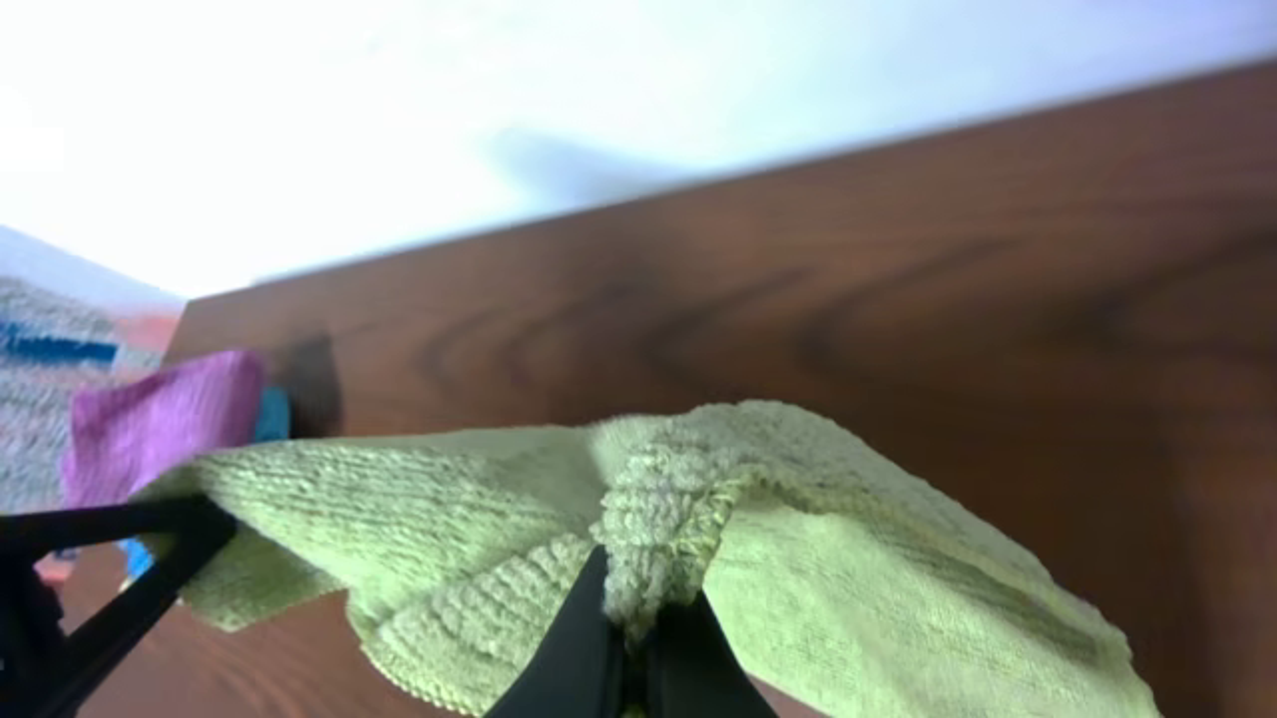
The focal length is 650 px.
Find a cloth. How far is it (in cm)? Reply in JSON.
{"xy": [180, 415], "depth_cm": 48.4}
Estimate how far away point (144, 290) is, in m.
0.85
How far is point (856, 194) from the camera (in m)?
0.32
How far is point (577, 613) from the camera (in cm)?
7.5
